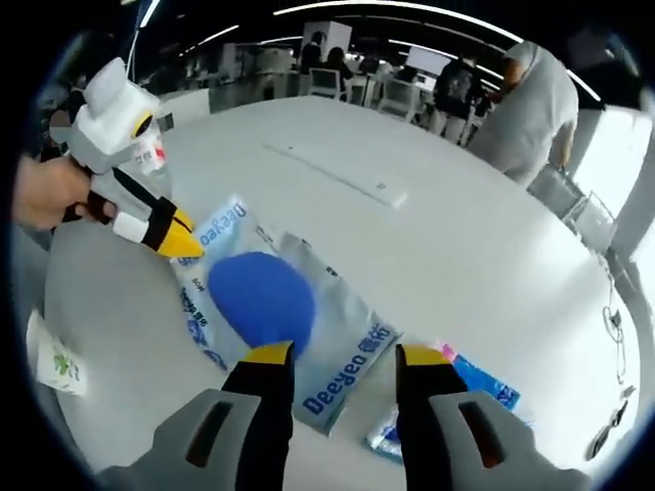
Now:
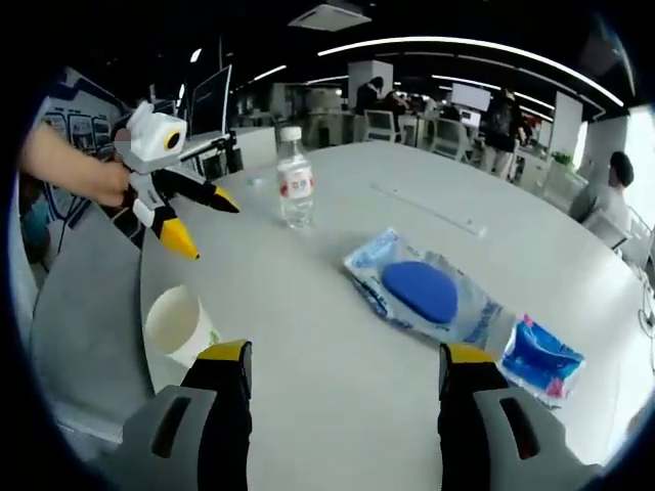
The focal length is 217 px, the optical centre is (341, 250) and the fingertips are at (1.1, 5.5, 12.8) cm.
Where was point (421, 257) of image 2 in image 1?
[274, 244]
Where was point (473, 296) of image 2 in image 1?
[347, 314]
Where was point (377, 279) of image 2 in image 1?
[200, 284]
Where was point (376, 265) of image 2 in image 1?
[206, 260]
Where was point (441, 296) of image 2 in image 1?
[289, 313]
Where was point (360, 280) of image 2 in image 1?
[181, 286]
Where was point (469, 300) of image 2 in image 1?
[338, 321]
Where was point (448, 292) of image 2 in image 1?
[301, 305]
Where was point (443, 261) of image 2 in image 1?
[306, 250]
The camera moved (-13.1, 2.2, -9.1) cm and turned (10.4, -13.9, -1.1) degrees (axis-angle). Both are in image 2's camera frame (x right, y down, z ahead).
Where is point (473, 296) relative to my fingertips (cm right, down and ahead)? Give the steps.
In image 1: (347, 314)
Lens distortion: too large to triangulate
Depth by eye ≈ 24.5 cm
Right of the camera ≈ 17.4 cm
Down from the camera ≈ 6.1 cm
Offset = (right, down, depth) - fingertips = (17.4, 6.1, 24.5) - (1.1, 5.5, 12.8) = (16.3, 0.6, 11.7) cm
If I closed now, would that point be between the fingertips? no
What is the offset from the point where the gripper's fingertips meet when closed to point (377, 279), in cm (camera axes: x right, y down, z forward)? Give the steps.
In image 1: (200, 284)
Lens distortion: too large to triangulate
Depth by eye ≈ 27.3 cm
Right of the camera ≈ 4.5 cm
Down from the camera ≈ 3.8 cm
Offset = (right, down, depth) - fingertips = (4.5, 3.8, 27.3) - (1.1, 5.5, 12.8) = (3.4, -1.7, 14.5) cm
If I closed now, would that point be between the fingertips? no
